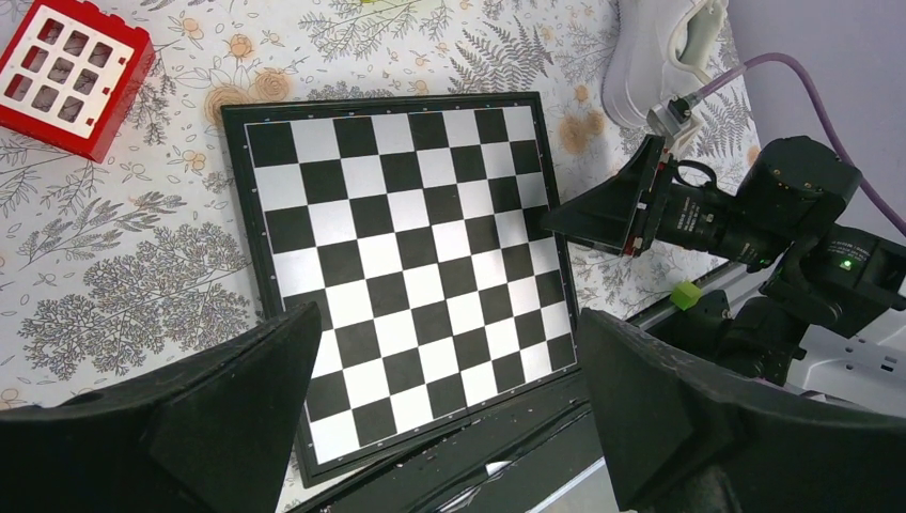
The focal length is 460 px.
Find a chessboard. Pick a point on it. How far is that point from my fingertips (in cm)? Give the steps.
Where the fingertips would meet: pixel (448, 319), depth ≈ 14.9 cm
Chessboard: pixel (397, 189), depth ≈ 43.5 cm
Forward = object depth − fingertip depth = 43.5 − 14.9 = 28.6 cm
Right of the fingertips ≈ -5.2 cm
Down from the fingertips ≈ -8.6 cm
Straight-line distance = √(forward² + right² + down²) = √(28.6² + (-5.2)² + (-8.6)²) = 30.3 cm
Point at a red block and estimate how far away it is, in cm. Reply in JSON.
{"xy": [77, 59], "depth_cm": 30.9}
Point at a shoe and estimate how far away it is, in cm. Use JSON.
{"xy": [668, 27], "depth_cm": 49.8}
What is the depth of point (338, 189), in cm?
41.2
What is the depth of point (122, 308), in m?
0.342
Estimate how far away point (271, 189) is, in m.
0.389
